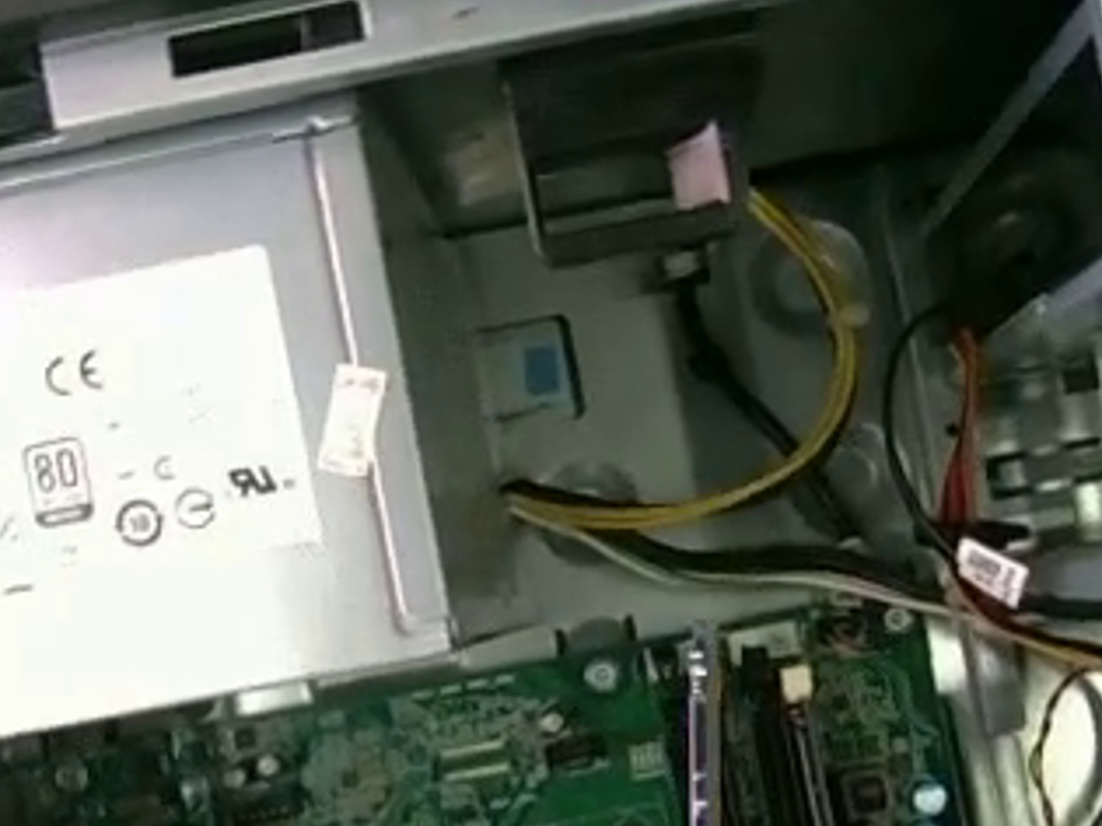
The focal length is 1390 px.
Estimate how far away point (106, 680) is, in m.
0.20
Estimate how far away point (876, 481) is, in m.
0.35
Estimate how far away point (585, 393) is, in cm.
34.8
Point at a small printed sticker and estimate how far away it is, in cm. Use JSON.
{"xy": [351, 407], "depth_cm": 19.6}
